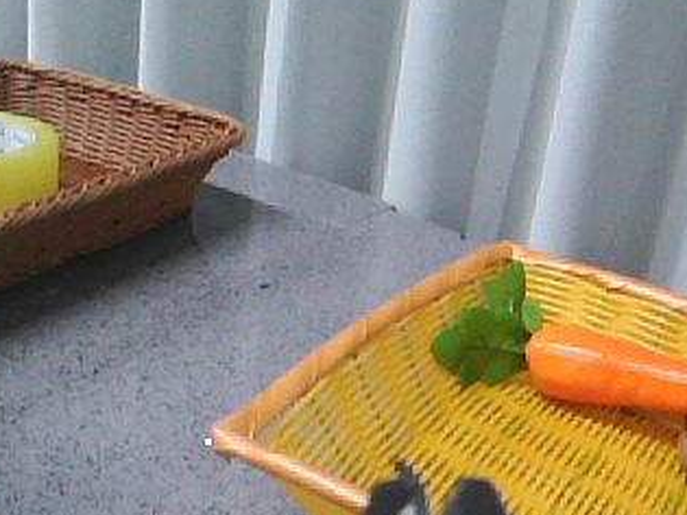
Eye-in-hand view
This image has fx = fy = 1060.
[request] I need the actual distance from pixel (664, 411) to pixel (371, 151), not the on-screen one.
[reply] Pixel (664, 411) and pixel (371, 151) are 43.5 cm apart.
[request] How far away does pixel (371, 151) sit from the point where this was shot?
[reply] From the lens, pixel (371, 151) is about 93.0 cm away.
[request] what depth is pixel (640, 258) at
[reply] The camera is separated from pixel (640, 258) by 81.4 cm.
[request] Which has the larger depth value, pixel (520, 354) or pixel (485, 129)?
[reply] Of pixel (520, 354) and pixel (485, 129), the more remote from the camera is pixel (485, 129).
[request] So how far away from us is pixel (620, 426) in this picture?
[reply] The camera sees pixel (620, 426) at a depth of 57.0 cm.
